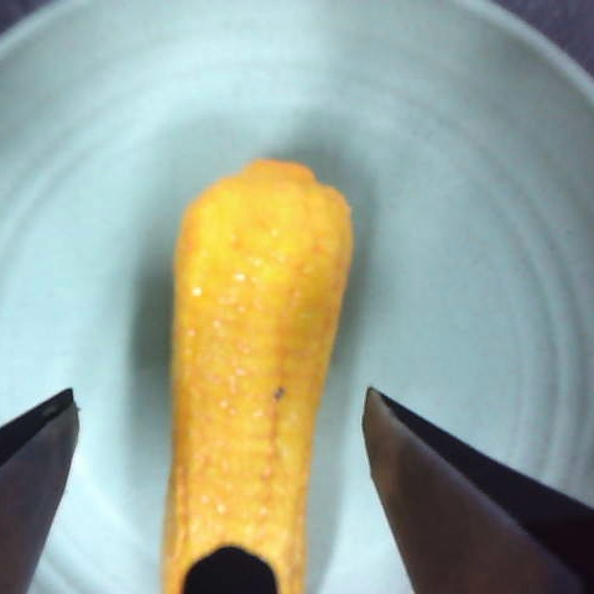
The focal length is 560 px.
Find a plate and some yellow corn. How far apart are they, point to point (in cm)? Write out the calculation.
Plate: at (9, 279), depth ≈ 15.5 cm
Yellow corn: at (265, 240), depth ≈ 11.7 cm
Difference across the image ≈ 6.8 cm
Depth difference = 15.5 - 11.7 = 3.8 cm
Distance = √(difference across the image² + depth difference²) = √(6.8² + 3.8²) = 7.8 cm
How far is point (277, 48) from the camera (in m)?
0.140
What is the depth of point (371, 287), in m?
0.150
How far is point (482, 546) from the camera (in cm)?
8.6
